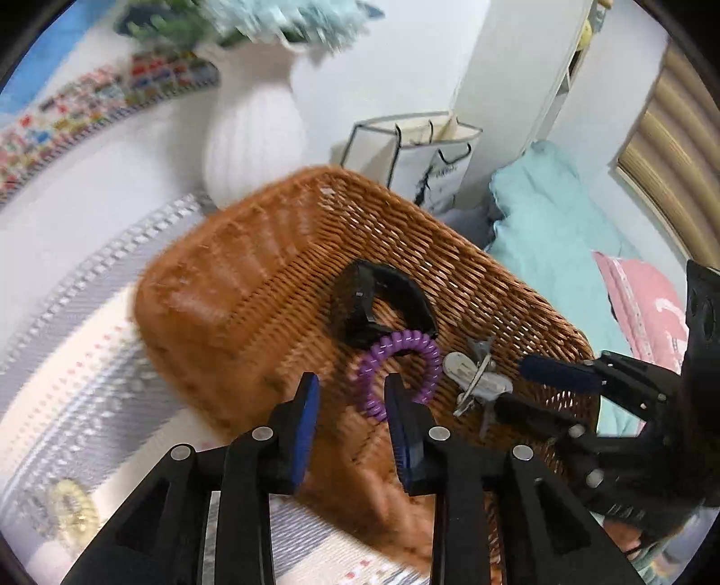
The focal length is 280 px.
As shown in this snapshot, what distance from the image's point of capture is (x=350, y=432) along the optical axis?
151mm

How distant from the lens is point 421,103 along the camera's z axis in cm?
42.6

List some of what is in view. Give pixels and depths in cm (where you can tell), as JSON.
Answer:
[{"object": "silver hair clip", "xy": [459, 365], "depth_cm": 17.5}, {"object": "brown wicker basket", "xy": [252, 251], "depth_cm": 18.5}, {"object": "black bracelet", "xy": [405, 287]}, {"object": "purple coil hair tie", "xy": [405, 337]}, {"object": "yellow hair tie", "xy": [67, 503]}, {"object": "striped mat", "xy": [90, 383]}]

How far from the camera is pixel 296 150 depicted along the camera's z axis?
0.188 m

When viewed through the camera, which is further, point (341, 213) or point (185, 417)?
point (341, 213)

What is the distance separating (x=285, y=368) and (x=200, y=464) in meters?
0.100

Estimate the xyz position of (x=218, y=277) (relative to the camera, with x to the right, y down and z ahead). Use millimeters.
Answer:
(-90, -19, 167)

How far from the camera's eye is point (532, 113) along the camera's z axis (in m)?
0.408

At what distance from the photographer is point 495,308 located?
0.189 meters

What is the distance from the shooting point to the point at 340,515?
0.286ft

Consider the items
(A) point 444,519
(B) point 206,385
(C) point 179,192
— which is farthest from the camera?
(C) point 179,192

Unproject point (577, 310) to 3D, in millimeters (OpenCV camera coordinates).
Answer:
(289, 5, 275)

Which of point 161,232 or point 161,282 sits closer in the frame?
point 161,282

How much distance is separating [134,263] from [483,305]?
0.299 m

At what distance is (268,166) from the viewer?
7.02 inches

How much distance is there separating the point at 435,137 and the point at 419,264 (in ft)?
1.411

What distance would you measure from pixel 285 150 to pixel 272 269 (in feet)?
0.303

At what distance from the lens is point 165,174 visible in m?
0.206
